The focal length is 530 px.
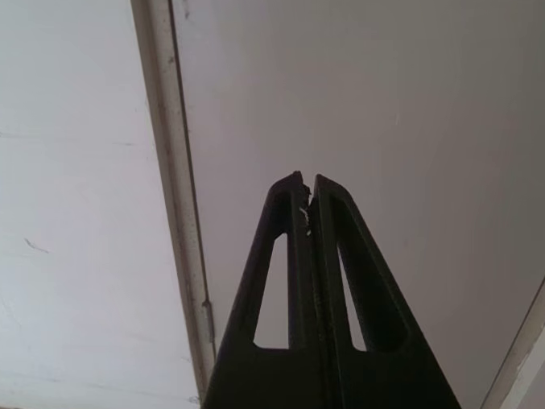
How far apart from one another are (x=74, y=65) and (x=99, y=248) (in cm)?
28.7

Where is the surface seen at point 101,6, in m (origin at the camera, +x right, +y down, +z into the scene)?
(-0.181, -0.208, 0.548)

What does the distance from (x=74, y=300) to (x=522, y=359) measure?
29.00 inches

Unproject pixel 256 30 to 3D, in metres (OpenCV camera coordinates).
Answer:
(-0.018, -0.190, 0.577)

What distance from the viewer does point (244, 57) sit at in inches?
23.57

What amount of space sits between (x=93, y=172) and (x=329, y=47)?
34.2cm

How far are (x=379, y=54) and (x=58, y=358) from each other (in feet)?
2.615

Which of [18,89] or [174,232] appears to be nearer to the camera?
[18,89]

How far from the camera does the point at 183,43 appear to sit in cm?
59.7

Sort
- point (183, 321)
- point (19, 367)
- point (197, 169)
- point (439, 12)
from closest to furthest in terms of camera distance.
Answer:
point (439, 12) → point (197, 169) → point (183, 321) → point (19, 367)

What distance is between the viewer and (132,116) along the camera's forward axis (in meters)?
0.625

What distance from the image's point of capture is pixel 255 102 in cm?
63.1

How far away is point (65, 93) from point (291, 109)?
0.269 meters

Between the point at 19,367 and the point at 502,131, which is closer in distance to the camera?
the point at 502,131

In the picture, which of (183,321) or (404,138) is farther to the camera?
(183,321)

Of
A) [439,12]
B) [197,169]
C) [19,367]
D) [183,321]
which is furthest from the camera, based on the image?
[19,367]

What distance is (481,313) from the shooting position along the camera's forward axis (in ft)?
2.623

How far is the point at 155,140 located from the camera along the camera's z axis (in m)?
0.643

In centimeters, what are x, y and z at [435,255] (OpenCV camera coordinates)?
(22.8, 7.2, 74.0)

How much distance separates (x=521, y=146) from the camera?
0.621 meters

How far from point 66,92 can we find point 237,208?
26.7 centimetres

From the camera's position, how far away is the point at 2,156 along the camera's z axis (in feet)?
2.250

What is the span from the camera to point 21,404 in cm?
110.7
